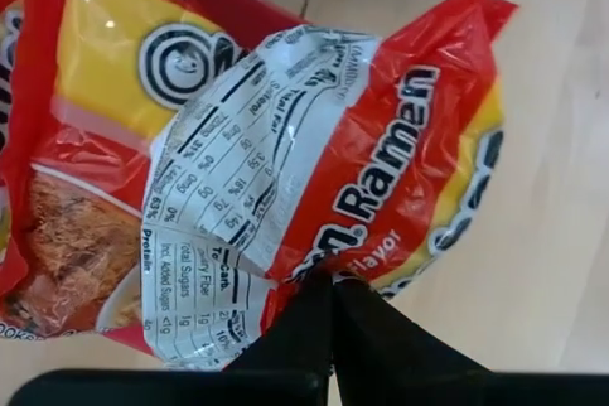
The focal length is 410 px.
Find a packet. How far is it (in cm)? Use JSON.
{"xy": [323, 164], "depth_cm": 9.2}
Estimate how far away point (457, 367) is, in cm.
5.9
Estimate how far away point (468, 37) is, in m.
0.09
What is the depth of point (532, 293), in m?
0.23
